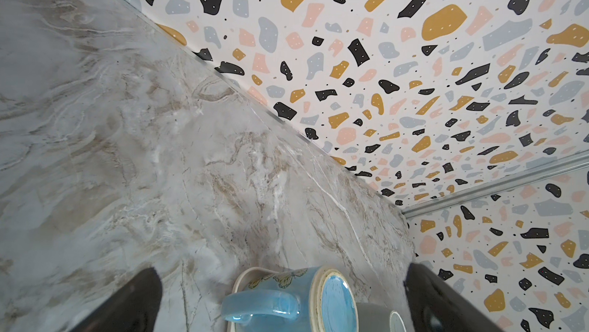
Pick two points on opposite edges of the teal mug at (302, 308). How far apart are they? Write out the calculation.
True span ~ 14.6 cm
Opposite edges: (221, 308), (356, 308)
Span in the image = 356 - 221 = 135 px
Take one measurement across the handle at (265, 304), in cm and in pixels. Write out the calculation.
True span ~ 7.9 cm
Opposite edges: (221, 309), (298, 302)
Span in the image = sqrt((298 - 221)**2 + (309 - 302)**2) = 77 px
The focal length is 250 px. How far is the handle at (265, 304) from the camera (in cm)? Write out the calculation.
Depth = focal length * true span / span in the image = 250 * 7.9 / 77 = 25.6 cm
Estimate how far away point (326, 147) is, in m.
0.667
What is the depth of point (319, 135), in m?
0.629
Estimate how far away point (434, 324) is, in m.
0.077
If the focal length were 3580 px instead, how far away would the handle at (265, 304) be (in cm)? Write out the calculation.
Depth = focal length * true span / span in the image = 3580 * 7.9 / 77 = 367.3 cm
